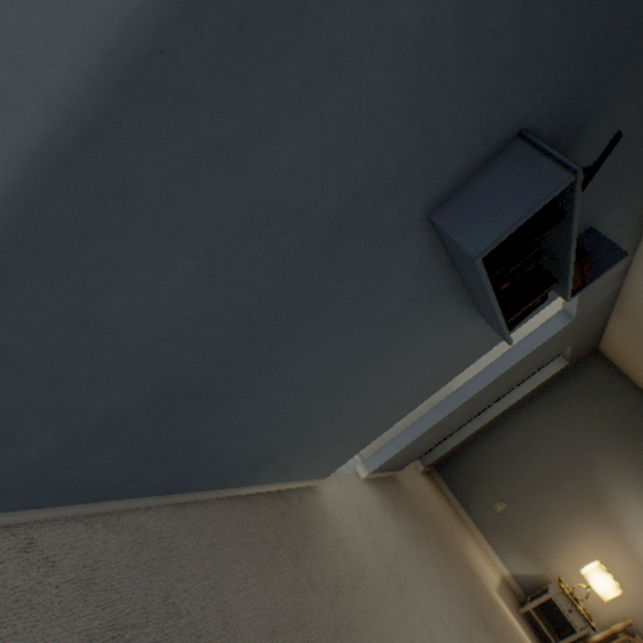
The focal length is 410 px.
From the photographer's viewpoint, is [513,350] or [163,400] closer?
[163,400]

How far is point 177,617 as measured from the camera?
1404 millimetres

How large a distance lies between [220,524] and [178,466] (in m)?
0.54

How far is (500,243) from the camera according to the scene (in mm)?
1126

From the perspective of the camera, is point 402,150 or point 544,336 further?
point 544,336

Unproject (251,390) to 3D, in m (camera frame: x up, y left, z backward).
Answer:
(-0.24, 0.24, -1.39)

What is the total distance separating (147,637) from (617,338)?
4458 mm

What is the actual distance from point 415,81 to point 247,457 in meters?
1.54

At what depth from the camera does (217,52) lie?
62 centimetres

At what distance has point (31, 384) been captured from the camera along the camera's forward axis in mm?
876

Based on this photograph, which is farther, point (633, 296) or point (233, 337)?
point (633, 296)

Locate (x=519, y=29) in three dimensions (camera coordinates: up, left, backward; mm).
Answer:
(587, -400, -879)

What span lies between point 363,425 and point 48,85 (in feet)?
6.93

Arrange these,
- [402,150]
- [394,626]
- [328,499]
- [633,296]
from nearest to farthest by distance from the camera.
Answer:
1. [402,150]
2. [394,626]
3. [328,499]
4. [633,296]

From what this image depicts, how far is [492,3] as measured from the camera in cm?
80

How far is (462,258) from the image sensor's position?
1198mm

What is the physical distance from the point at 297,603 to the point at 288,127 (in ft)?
6.69

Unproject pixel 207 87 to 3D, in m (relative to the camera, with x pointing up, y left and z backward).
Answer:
(0.35, 0.17, -0.65)

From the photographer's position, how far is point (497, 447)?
5077 mm

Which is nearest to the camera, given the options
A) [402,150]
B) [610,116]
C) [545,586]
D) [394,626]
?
[402,150]

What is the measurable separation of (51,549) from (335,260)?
126cm

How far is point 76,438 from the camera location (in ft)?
3.57

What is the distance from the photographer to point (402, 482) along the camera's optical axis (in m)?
4.25
